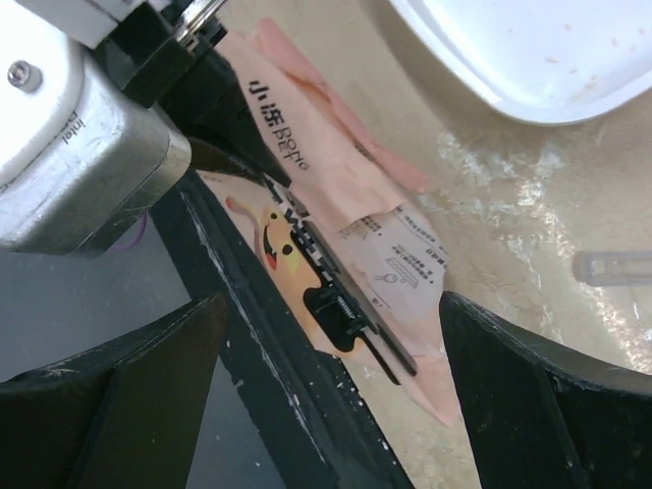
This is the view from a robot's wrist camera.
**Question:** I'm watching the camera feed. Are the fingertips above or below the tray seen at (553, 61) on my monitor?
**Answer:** below

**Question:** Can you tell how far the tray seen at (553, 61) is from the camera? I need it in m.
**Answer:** 0.305

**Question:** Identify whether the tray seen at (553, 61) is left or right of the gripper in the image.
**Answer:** right

